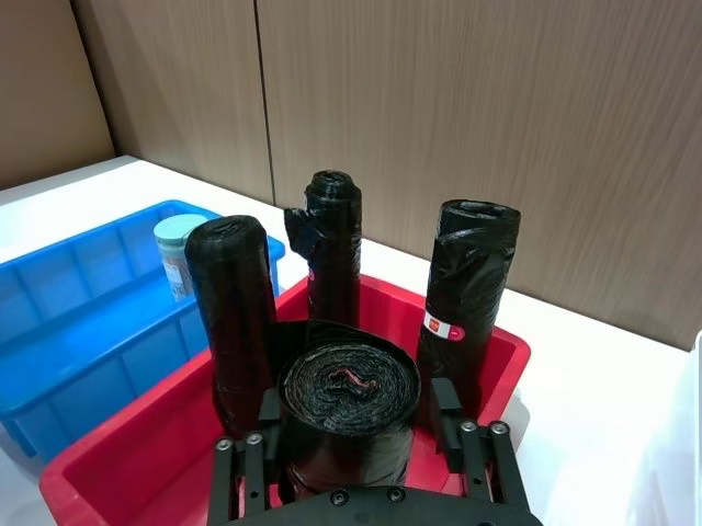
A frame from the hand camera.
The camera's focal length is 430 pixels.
- is the spot at (426, 87) nearer to camera compared to the black roll at (349, 421)
- No
- is the spot at (251, 413) nearer to camera compared to the spot at (596, 294)
- Yes
- is the spot at (445, 304) nearer to camera compared to the spot at (233, 110)
- Yes
- is the spot at (410, 71) nearer to camera compared to the spot at (286, 486)
- No
- What is the true 3D distance from the black roll at (349, 421) to the spot at (286, 486)?
- Approx. 3.9 centimeters
- How far apart are the spot at (233, 110) and the spot at (596, 294) in real space, point to point?
- Approx. 49.7 centimeters
